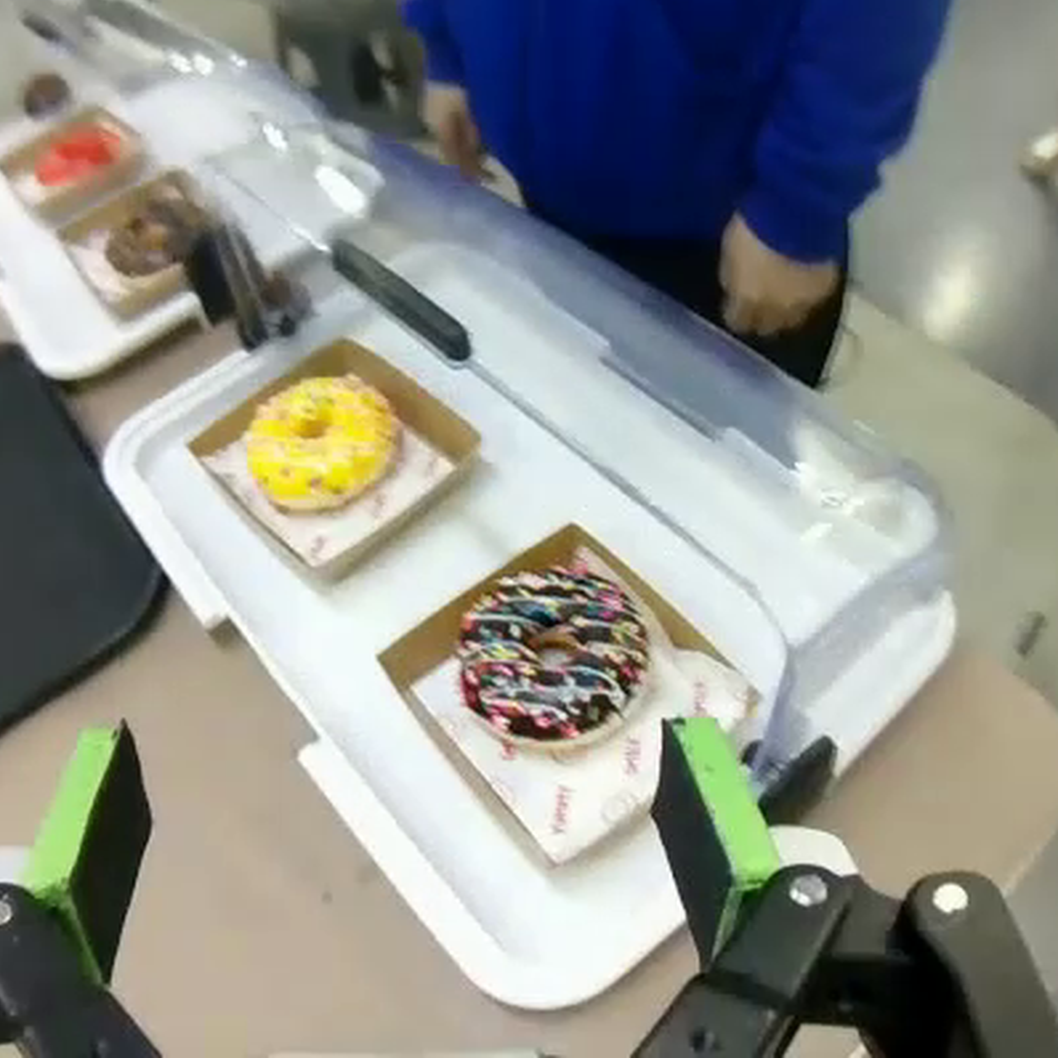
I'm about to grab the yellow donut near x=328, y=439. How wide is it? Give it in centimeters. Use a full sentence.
To grasp the yellow donut near x=328, y=439, the gripper must open about 9.0 cm.
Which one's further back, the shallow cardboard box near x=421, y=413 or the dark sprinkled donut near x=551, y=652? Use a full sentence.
Of the two, the shallow cardboard box near x=421, y=413 and the dark sprinkled donut near x=551, y=652, the farther is the shallow cardboard box.
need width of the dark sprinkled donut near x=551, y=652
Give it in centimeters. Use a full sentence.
The width across the dark sprinkled donut near x=551, y=652 works out to 9.0 cm.
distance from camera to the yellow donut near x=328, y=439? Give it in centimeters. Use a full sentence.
The range from the camera to the yellow donut near x=328, y=439 is 55.7 cm.
